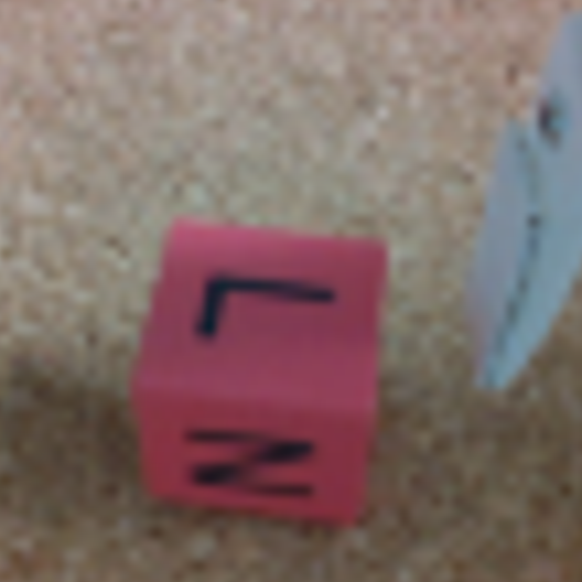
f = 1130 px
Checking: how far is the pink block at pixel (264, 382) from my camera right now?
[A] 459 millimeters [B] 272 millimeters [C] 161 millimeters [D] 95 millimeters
[C]

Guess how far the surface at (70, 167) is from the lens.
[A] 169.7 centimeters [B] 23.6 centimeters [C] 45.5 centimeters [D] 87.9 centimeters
[B]

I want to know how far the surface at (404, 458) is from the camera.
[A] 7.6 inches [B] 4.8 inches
[A]

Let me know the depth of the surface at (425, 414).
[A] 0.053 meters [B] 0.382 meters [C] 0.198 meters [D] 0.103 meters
[C]

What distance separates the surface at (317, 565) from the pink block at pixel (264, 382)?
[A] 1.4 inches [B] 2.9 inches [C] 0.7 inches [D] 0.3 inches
[A]

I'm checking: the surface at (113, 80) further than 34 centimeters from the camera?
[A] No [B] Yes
[A]

